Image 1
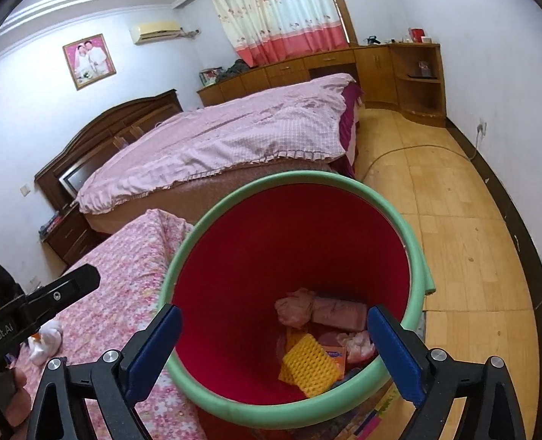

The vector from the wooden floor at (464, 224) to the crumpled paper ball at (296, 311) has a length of 0.97 m.
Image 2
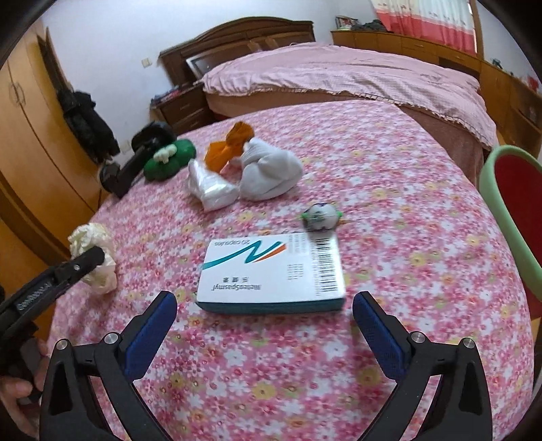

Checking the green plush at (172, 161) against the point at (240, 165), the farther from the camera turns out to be the green plush at (172, 161).
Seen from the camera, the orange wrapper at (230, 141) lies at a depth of 0.21 m.
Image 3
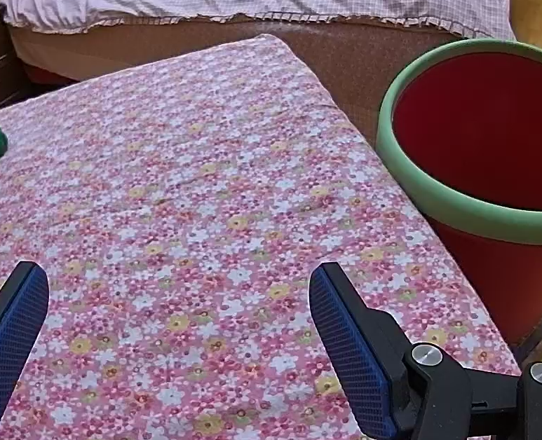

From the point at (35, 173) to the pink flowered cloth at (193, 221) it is 0.19 m.
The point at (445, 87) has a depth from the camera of 0.40 m.
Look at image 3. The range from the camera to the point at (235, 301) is 0.25 m.
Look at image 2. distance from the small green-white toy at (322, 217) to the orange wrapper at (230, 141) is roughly 0.14 m
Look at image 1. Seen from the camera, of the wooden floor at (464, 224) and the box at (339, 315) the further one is the wooden floor.
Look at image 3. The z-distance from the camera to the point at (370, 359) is 0.08 m.
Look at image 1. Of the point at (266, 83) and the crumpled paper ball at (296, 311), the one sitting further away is the point at (266, 83).
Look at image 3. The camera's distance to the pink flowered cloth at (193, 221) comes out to 0.31 m.
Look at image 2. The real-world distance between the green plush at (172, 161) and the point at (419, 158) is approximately 0.32 m.
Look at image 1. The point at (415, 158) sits 1.33 m from the camera.
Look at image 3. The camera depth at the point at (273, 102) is 0.41 m.
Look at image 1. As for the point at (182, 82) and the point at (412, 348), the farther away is the point at (182, 82).
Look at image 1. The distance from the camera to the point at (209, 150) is 0.84 m.
